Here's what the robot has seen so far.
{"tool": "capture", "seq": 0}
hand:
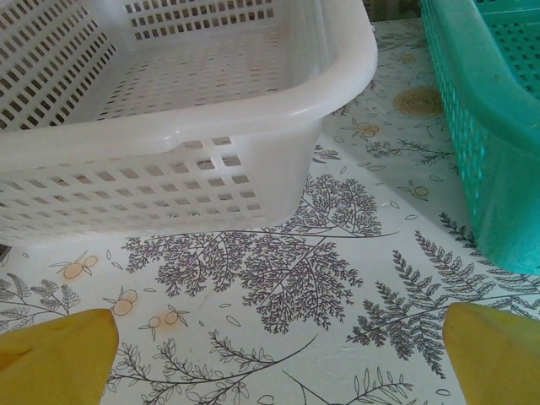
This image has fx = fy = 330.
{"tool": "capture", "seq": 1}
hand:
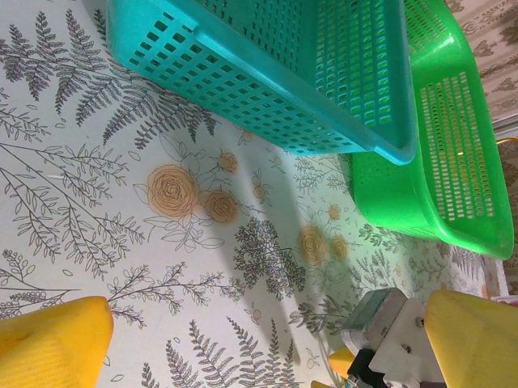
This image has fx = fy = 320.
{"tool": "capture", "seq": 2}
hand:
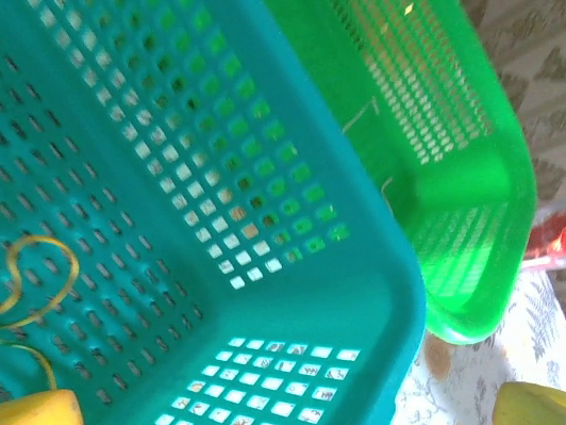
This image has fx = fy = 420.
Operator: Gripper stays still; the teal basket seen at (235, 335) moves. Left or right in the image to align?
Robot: Right
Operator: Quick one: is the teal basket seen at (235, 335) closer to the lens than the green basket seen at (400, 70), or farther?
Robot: Closer
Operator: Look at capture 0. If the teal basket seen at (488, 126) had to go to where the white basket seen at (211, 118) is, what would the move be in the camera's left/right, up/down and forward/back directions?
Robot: 7.0 centimeters to the left, then 0.5 centimeters up, then 1.4 centimeters forward
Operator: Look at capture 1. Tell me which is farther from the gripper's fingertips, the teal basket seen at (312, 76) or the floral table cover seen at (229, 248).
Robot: The teal basket
